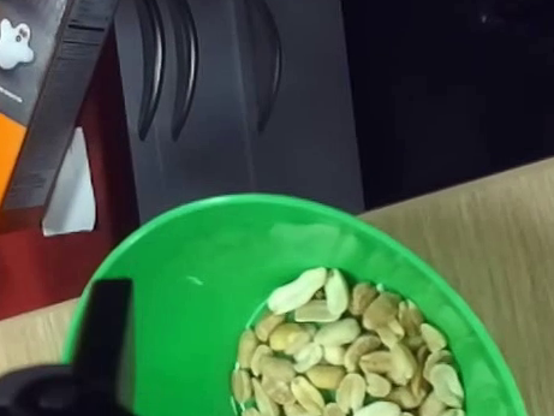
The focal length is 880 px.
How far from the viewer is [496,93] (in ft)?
3.489

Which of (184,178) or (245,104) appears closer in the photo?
(184,178)

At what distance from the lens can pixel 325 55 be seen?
1075mm

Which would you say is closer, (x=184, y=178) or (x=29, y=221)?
(x=29, y=221)

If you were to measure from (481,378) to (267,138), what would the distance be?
65.2 cm

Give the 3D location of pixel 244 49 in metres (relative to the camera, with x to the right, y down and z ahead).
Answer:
(-0.033, -0.159, 0.885)

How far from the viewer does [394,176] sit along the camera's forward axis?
1.125m

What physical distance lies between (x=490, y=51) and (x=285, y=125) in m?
0.279

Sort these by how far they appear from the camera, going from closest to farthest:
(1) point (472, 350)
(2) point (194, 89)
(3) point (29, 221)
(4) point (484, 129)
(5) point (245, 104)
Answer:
1. (1) point (472, 350)
2. (3) point (29, 221)
3. (2) point (194, 89)
4. (5) point (245, 104)
5. (4) point (484, 129)

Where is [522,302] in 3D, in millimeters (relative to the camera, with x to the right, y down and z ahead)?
(82, 32, 302)

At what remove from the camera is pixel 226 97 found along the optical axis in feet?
2.769

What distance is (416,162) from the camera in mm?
1112

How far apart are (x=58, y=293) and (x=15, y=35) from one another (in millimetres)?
211

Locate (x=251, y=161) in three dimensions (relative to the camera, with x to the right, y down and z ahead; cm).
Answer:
(-2.7, -4.7, 90.3)

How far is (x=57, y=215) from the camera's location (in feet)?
2.200

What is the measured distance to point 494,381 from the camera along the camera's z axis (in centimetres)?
28.5

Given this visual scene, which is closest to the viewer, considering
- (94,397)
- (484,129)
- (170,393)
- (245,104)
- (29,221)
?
(94,397)

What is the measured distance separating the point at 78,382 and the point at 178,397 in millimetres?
238

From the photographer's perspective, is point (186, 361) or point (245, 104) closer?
point (186, 361)

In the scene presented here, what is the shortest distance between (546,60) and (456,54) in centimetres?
10.4

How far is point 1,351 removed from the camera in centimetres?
42.4

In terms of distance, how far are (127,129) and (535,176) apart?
451 mm

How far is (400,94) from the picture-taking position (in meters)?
1.112
